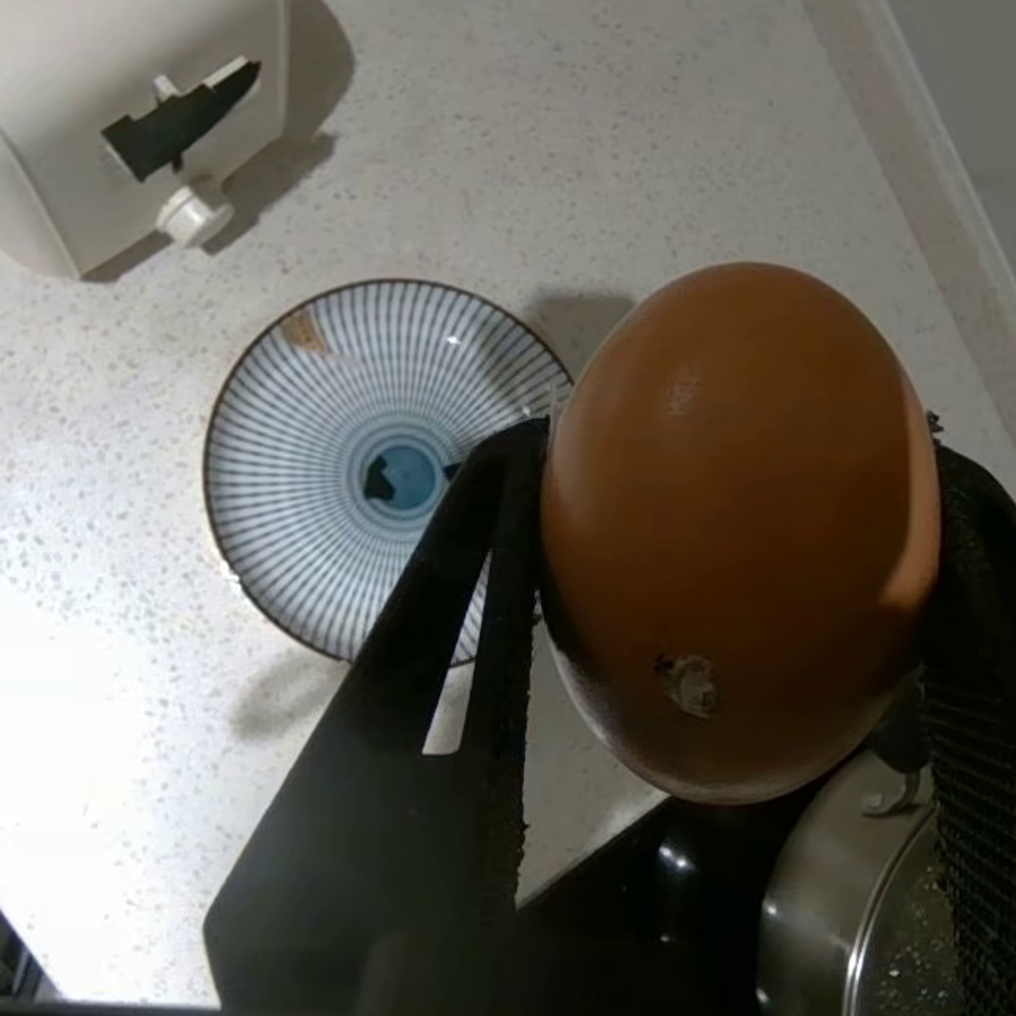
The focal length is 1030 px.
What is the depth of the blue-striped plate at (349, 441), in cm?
45.1
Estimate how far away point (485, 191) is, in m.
0.485
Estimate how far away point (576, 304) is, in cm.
49.9
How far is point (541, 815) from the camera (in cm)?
48.4
